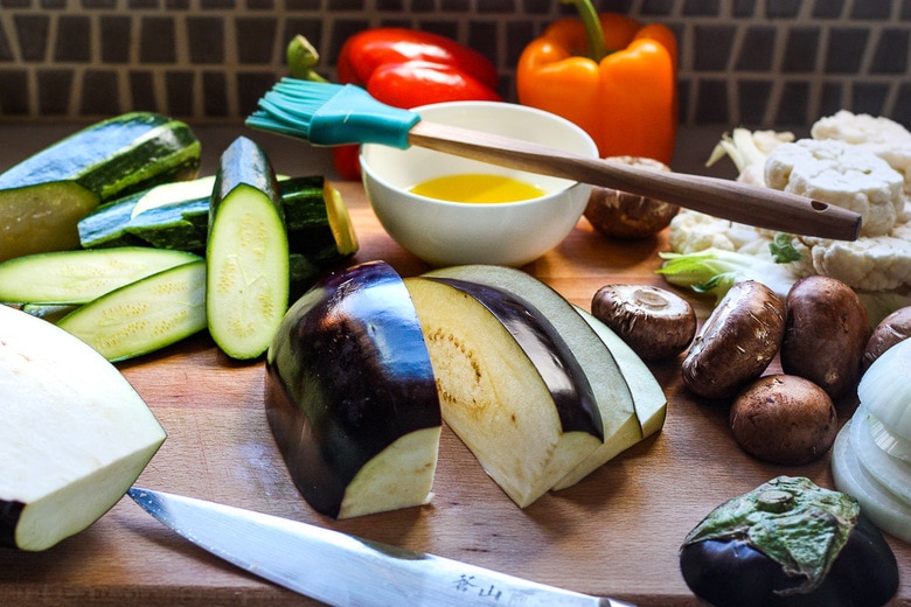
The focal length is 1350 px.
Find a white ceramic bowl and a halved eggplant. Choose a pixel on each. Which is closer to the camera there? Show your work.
White ceramic bowl: at (475, 221), depth ≈ 60.8 cm
Halved eggplant: at (354, 395), depth ≈ 50.0 cm
Depths: 50.0 < 60.8
Answer: halved eggplant
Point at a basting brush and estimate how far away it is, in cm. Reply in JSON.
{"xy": [532, 158], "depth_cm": 59.6}
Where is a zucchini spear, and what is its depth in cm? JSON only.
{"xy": [245, 253], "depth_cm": 59.4}
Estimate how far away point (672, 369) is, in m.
0.584
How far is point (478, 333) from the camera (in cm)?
53.9
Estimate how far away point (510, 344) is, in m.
0.525
